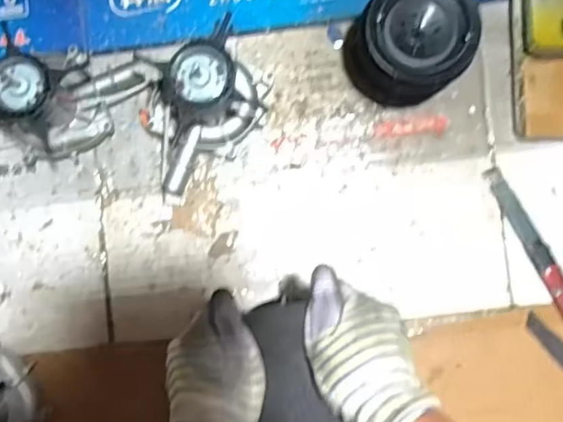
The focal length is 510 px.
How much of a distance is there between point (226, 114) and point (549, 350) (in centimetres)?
40.8

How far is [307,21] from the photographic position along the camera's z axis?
56.3 centimetres

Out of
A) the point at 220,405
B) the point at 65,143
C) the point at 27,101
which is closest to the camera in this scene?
the point at 220,405

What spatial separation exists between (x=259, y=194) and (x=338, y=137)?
0.103 m

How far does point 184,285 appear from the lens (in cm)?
54.5

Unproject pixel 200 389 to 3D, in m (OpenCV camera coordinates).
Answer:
(-0.060, 0.132, 0.373)

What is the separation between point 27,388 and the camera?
0.512 metres

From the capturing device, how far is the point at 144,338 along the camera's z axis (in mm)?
546

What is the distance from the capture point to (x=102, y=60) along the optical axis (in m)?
0.553

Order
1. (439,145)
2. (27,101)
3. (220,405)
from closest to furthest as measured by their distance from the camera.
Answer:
1. (220,405)
2. (27,101)
3. (439,145)

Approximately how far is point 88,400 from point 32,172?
0.255 meters

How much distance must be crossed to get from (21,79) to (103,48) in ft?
0.414

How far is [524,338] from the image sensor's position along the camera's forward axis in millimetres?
554

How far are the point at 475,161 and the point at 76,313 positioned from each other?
1.498ft

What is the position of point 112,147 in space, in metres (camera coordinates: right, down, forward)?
(-0.186, -0.069, 0.547)

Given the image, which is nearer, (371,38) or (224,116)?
(371,38)

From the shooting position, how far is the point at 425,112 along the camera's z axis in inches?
22.31

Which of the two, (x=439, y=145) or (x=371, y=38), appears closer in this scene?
(x=371, y=38)

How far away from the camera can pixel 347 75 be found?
1.838ft

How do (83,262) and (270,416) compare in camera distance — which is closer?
(270,416)

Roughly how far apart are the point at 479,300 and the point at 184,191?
0.330 metres

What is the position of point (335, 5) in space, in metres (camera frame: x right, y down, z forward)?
(0.056, -0.221, 0.563)

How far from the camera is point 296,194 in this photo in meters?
0.556
